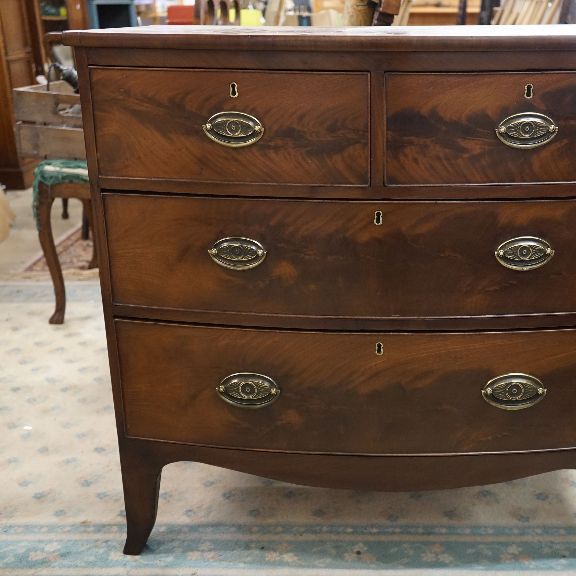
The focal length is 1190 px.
Determine whether the wooden chair is positioned farther from the camera than the long drawer at (x=380, y=254). (Y/N)
Y.
Determine whether the surface at (x=39, y=406) is positioned farther from the camera than the surface at (x=393, y=157). (Y/N)
Y.
Determine whether the mahogany chest of drawers at (x=384, y=250) is positioned farther from the camera than the surface at (x=24, y=476). (Y/N)
N.
Looking at this photo, what's the depth of the surface at (x=236, y=101)?
1.98 m.
What's the distance between the wooden chair at (x=49, y=237) and the long drawer at (x=380, y=254)?
1.44 m.
Measure the surface at (x=24, y=476) to the mahogany chest of drawers at (x=384, y=250), straight line.
0.97 m.
